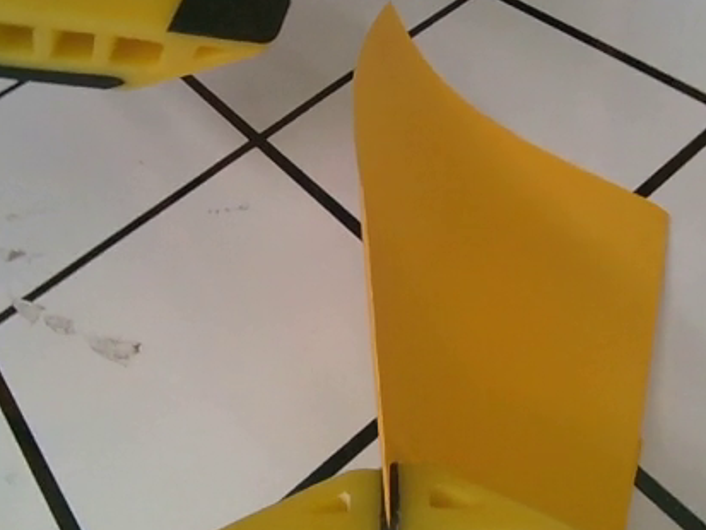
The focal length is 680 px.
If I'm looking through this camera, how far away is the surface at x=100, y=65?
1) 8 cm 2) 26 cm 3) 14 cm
3
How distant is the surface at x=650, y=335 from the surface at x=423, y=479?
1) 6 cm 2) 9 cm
2
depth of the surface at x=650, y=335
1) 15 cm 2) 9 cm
1
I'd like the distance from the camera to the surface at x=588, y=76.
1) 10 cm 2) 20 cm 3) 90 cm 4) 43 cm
2
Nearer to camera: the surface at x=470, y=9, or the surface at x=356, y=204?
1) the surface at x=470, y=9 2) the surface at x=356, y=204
2
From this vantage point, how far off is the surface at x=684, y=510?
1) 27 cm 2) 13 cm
2
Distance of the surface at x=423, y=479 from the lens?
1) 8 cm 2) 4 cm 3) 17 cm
1
